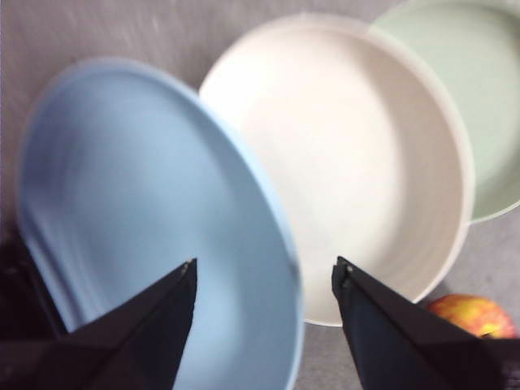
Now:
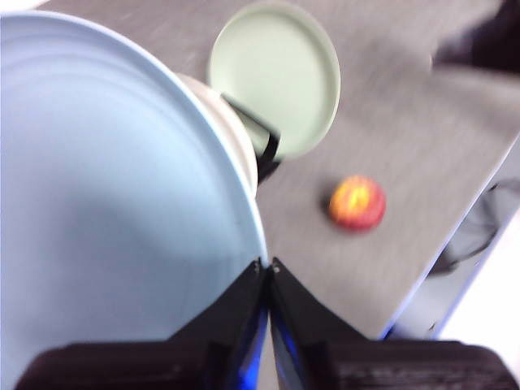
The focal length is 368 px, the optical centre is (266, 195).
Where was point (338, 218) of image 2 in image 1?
hidden
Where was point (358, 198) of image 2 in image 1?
[500, 328]
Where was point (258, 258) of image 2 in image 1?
on the gripper
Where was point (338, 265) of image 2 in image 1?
out of view
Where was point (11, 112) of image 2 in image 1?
out of view
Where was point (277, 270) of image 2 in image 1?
on the gripper
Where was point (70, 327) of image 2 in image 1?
out of view
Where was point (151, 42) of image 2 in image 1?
out of view
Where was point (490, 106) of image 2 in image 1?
out of view
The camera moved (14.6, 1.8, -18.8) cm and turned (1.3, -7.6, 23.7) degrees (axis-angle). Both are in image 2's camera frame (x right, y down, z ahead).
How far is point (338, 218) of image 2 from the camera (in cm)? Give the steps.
In image 1: hidden, so can't triangulate
Depth by eye ≈ 47.4 cm
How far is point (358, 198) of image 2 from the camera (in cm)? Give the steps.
In image 1: (500, 328)
Lens distortion: small
With the camera's turn undone = (500, 328) rotated by (-1.3, 7.6, -23.7) degrees = (617, 224)
Disparity in x = 617 − 358 = 259 px
Pixels from centre = 617 − 266 = 351 px
Depth = (focal length × move right − pixels from centre × move ahead) / disparity = (368 × 14.6 − 351 × (-18.8)) / 259 = (5372.8 − (-6598.8)) / 259 = 11971.6 / 259 = 46.2 cm
